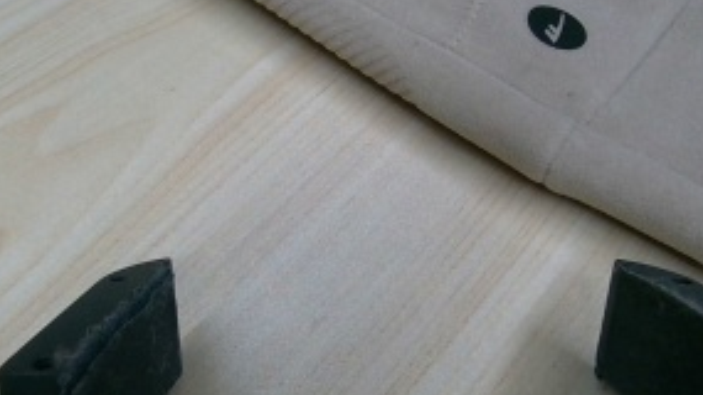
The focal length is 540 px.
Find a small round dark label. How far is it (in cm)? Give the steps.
Pixel: (556, 28)
Edge pixels: (528, 14), (583, 42)
Apparent size = sqrt((583 - 528)^2 + (42 - 14)^2) = 62 px
Physical size ≈ 1.5 cm
Distance = focal length * physical size / apparent size = 540 * 1.5 / 62 = 13.1 cm
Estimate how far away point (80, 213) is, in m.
0.121
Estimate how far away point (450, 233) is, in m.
0.119
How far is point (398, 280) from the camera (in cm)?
11.4
